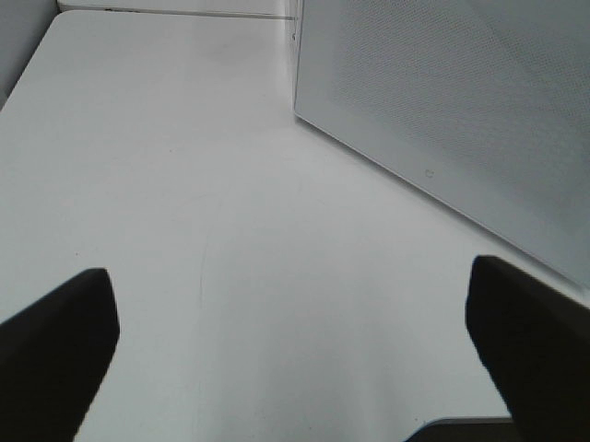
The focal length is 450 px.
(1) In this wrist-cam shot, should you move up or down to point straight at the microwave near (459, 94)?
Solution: It's up.
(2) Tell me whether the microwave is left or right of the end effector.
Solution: Right for the microwave.
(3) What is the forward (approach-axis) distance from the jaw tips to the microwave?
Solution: Still 263 millimeters.
